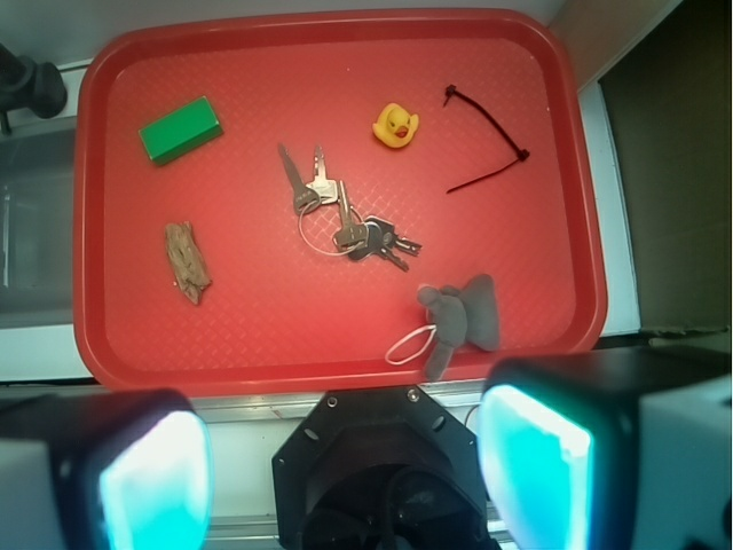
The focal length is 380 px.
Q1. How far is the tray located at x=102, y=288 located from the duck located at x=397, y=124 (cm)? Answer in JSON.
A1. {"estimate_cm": 25.9}

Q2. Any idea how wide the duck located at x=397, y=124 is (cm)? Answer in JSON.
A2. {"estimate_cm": 3.1}

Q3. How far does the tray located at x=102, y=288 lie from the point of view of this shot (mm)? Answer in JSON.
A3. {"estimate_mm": 279}

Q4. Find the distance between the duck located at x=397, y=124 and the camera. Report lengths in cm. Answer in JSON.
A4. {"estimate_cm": 29.1}

